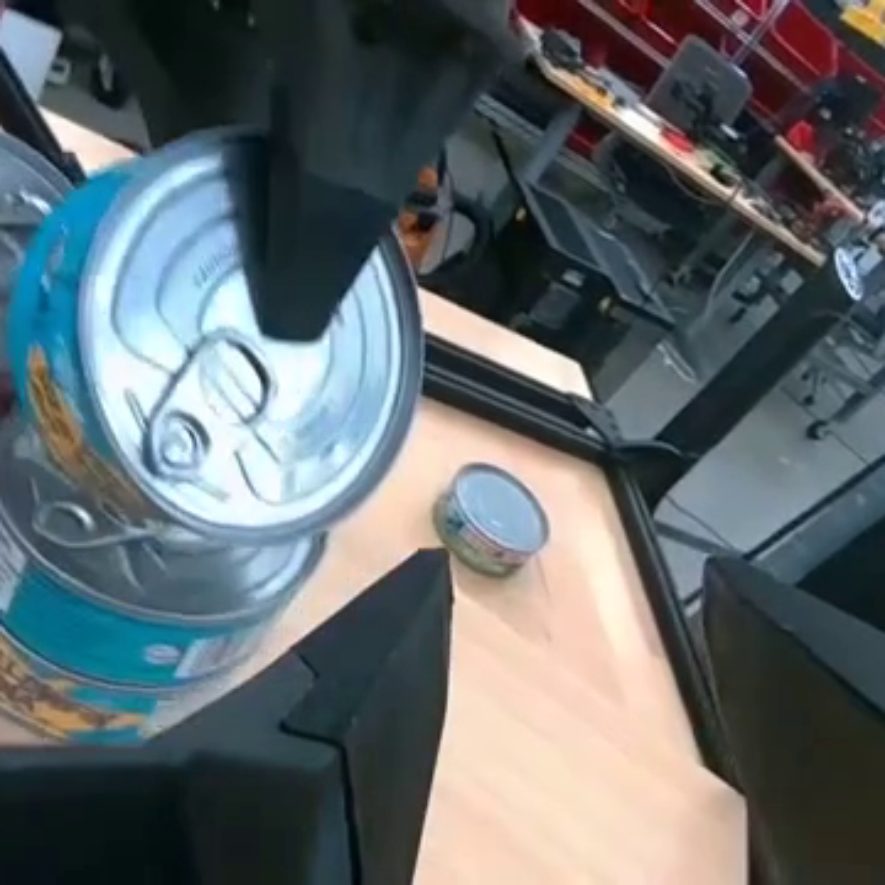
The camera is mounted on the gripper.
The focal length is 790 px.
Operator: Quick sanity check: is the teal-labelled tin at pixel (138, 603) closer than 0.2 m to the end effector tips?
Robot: Yes
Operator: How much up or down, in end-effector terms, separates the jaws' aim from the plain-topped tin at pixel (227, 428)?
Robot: Up 0.004 m
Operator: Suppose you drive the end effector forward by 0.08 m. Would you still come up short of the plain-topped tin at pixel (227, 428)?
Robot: No
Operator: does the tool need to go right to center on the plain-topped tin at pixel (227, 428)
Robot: No
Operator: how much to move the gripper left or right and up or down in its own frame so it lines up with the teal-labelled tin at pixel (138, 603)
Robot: Left 0.091 m, down 0.038 m
